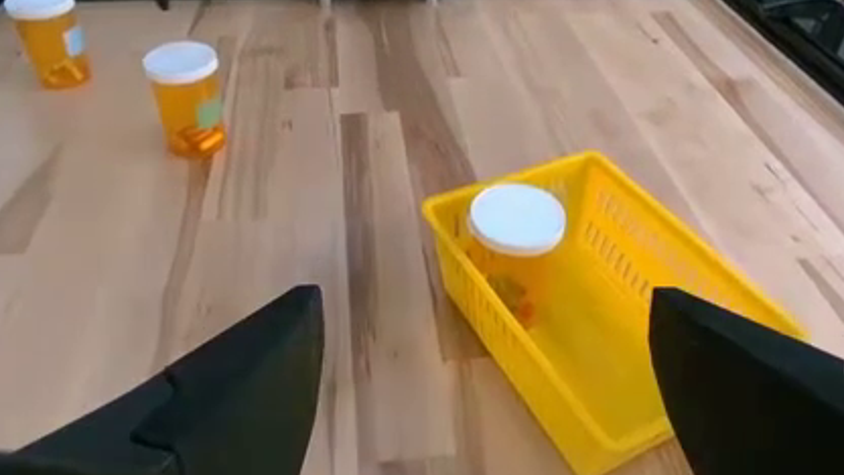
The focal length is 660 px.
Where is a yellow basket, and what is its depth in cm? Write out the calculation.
Position in the image: (599, 348)
Edges: (493, 358), (681, 223)
Size in pixels = √((681 − 493)² + (358 − 223)²) = 231 px
Real size ≈ 11.5 cm
Depth = focal length × real size ÷ size in pixels = 660 × 11.5 ÷ 231 = 32.9 cm
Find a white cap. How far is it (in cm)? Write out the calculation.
Position in the image: (518, 214)
Edges: (469, 213), (564, 225)
Size in pixels = √((564 − 469)² + (225 − 213)²) = 96 px
Real size ≈ 4.4 cm
Depth = focal length × real size ÷ size in pixels = 660 × 4.4 ÷ 96 = 30.3 cm
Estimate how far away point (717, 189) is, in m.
0.443
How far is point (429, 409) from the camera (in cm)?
30.6
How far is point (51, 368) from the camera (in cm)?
31.4
